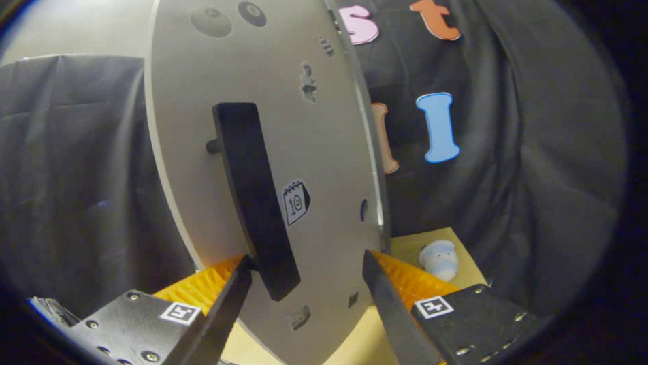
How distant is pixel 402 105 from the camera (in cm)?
61.7

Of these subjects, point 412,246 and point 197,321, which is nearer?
point 197,321

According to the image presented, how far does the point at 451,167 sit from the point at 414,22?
574 millimetres

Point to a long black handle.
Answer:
(253,188)

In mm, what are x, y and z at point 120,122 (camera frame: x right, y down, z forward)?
(-809, -264, 580)

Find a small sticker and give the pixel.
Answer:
(295,201)

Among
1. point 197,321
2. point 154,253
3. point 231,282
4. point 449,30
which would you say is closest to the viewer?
point 197,321

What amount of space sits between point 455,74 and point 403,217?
583 millimetres

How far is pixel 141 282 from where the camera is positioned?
1.894 feet

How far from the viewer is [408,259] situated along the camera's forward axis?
0.622 meters

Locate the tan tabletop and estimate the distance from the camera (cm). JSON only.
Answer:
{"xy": [411, 246], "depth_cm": 68.2}

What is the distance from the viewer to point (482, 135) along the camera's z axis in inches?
23.38

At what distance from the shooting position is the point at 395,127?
643 millimetres

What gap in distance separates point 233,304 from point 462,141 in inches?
29.74

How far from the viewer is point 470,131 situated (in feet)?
1.972

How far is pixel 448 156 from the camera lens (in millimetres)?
640

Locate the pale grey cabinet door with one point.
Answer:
[247,87]

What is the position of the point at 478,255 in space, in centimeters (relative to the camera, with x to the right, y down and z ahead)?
(65.4, 36.1, 72.5)

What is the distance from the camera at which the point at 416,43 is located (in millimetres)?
538

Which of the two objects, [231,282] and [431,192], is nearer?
[231,282]

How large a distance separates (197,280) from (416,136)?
0.686 metres
